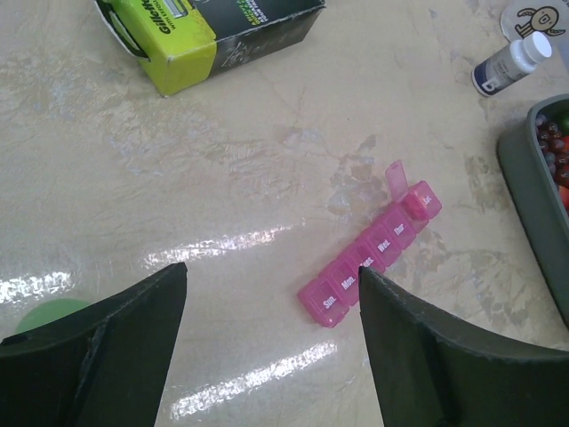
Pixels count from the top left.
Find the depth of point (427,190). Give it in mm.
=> Approximately 383 millimetres.
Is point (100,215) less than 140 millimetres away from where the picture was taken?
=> nope
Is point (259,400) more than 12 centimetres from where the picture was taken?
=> yep
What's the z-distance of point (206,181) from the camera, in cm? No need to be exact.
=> Its depth is about 30 centimetres.
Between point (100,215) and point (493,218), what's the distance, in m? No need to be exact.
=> Around 0.46 metres, point to point.
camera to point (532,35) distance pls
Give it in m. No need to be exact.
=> 0.44 metres.
